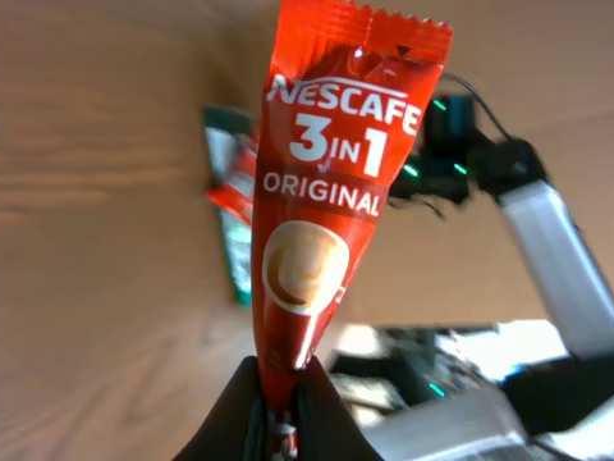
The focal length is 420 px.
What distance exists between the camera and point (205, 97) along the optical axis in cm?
60.4

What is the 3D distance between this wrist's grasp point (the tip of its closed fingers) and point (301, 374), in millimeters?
17

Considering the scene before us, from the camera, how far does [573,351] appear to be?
1.450 feet

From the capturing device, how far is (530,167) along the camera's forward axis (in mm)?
474

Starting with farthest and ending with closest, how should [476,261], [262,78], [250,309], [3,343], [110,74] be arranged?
[476,261], [262,78], [250,309], [110,74], [3,343]

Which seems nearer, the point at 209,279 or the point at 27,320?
the point at 27,320

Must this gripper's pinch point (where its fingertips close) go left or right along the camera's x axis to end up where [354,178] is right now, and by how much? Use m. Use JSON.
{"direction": "right", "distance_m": 0.018}

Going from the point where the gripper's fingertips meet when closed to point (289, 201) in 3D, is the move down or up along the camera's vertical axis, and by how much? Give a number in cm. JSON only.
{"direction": "up", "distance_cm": 3.9}

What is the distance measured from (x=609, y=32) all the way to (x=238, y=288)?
0.802 metres

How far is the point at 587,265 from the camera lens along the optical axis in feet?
1.490

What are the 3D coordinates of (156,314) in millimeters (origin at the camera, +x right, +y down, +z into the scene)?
(-172, 96, 462)

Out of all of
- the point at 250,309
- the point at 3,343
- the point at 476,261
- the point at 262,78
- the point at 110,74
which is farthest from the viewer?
the point at 476,261

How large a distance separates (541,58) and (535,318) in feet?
1.756

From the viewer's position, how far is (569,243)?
46.0cm

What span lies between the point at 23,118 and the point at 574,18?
91.9 centimetres

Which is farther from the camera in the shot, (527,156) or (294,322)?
(527,156)

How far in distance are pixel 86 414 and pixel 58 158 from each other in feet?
0.790

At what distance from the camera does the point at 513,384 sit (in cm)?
45.3

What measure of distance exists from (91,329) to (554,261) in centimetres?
48.1

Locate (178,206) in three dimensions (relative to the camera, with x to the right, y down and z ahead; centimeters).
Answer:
(-16.5, -3.0, 52.0)

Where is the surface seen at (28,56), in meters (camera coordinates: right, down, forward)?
(-0.254, -0.159, 0.356)

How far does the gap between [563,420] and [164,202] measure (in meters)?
0.483

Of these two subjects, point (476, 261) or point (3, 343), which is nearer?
point (3, 343)

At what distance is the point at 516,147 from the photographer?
0.479 m

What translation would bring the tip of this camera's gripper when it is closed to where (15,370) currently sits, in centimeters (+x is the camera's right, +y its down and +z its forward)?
(-22.6, 8.0, 22.0)

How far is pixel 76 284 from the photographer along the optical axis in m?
0.373

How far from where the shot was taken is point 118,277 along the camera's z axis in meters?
0.419
